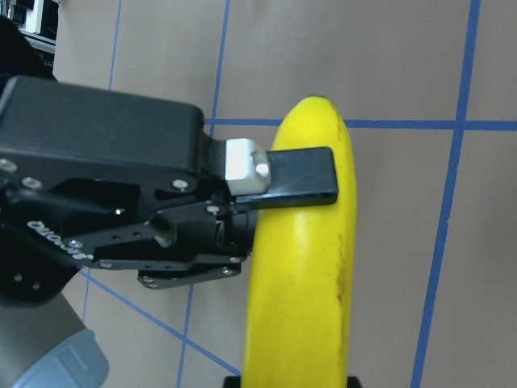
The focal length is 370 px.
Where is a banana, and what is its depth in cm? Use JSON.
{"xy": [302, 263], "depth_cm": 13.5}
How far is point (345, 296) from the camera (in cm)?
13.3
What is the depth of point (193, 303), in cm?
67.6
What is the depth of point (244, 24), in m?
0.620
